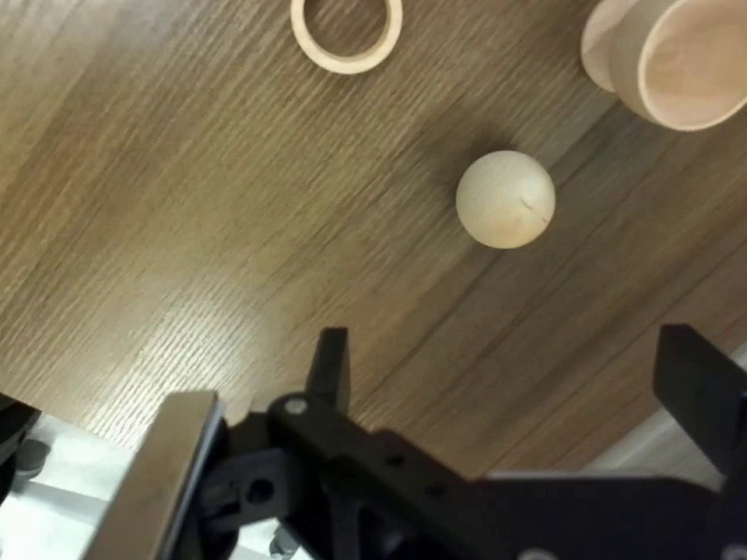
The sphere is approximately 4.0 centimeters in width.
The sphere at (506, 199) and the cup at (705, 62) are 8.3 centimeters apart.
